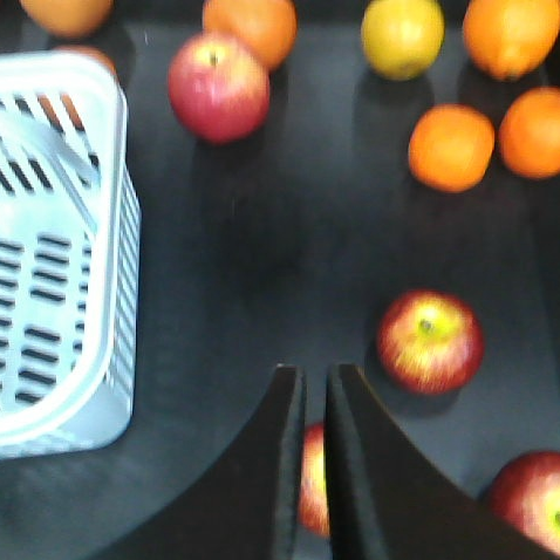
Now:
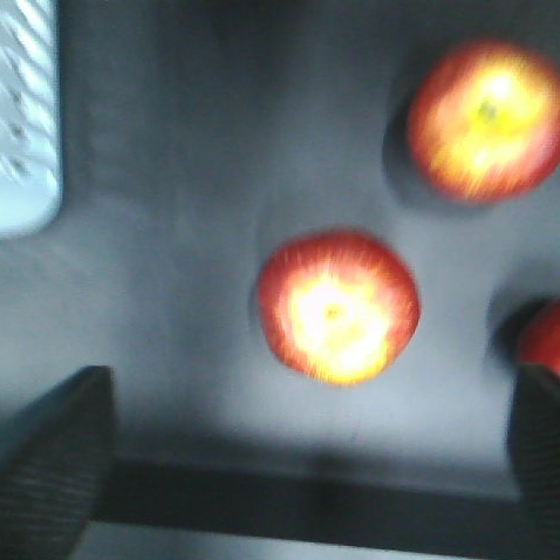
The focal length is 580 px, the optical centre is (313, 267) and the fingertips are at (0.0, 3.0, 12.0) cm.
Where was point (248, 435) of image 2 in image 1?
out of view
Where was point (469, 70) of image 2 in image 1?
[409, 305]
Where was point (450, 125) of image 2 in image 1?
[403, 336]
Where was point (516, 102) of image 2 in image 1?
[442, 320]
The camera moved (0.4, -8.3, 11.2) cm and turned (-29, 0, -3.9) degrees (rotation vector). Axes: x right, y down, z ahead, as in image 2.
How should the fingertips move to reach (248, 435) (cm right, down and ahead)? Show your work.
Same point in image 1: out of view, so can't triangulate
Estimated depth ≈ 32.9 cm
Right of the camera ≈ -3.6 cm
Down from the camera ≈ 9.4 cm
From the fingertips = (right, down, depth) − fingertips = (-3.6, 9.4, 32.9) − (0.0, 3.0, 12.0) = (-3.6, 6.4, 20.9) cm
Between the fingers? no
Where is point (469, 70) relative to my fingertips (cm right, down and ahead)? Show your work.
Same point in image 1: (409, 305)
Lens distortion: small
With the camera's turn undone = (409, 305) rotated by (29, 0, 3.9) degrees = (426, 1)
Parallax in y = 1 − 70 = -69 px
Pixels from centre = 1 − 267 = -266 px
Depth = (focal length × move down − pixels from centre × move ahead) / parallax = (580 × (-8.3) − (-266) × 11.2) / (-69) = (-4814 − (-2979.2)) / (-69) = -1834.8 / (-69) = 26.6 cm
Right of the camera = (x − centre x) × depth / focal length = (469 − 313) × 26.6 / 580 = 7.2 cm
Down from the camera = (y − centre y) × depth / focal length = (70 − 267) × 26.6 / 580 = -9.0 cm
From the fingertips = (right, down, depth) − fingertips = (7.2, -9.0, 26.6) − (0.0, 3.0, 12.0) = (7.2, -12.0, 14.6) cm
Between the fingers? no
